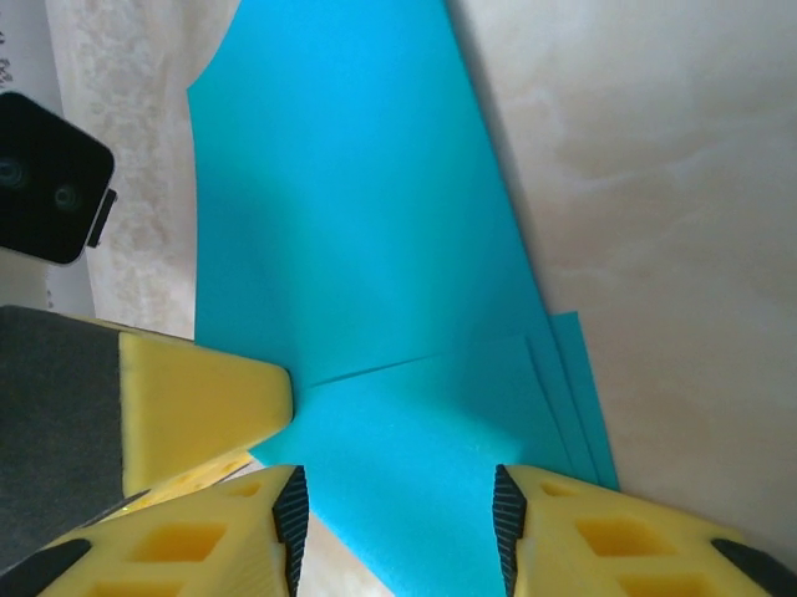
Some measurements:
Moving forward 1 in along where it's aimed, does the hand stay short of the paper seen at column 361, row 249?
yes
